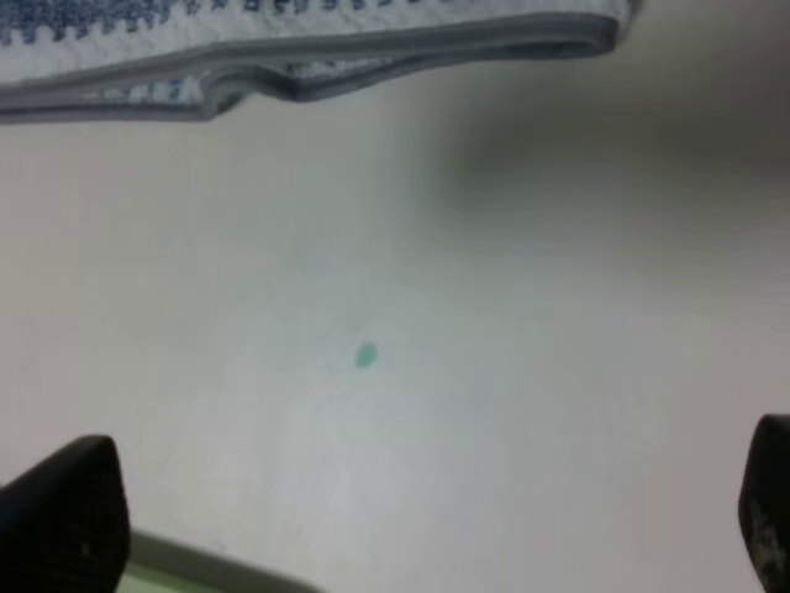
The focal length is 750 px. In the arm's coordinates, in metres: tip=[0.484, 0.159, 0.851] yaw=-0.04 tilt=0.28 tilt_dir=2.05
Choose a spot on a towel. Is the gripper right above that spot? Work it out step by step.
Towel: at (78, 58)
Spot straight below the gripper: (462, 338)
Error right in the picture ≈ -0.103 m
Error up in the picture ≈ 0.082 m
Picture right, in the arm's axes = (cos(yaw), sin(yaw)) = (cos(-0.04), sin(-0.04)) = (0.999, -0.040)
Picture up, in the arm's axes = (-sin(yaw), cos(yaw)) = (0.040, 0.999)
Move = error right × picture right + error up × picture up = -0.103 × (0.999, -0.040) + 0.082 × (0.040, 0.999) = (-0.100, 0.086) m
Goal = tip + move = (0.484, 0.159) + (-0.100, 0.086) = (0.384, 0.245) m
Length of the move = √((-0.100)² + 0.086²) = 0.132 m
Lined up (within 0.02 m)? 0.132 ≥ 0.02, so no
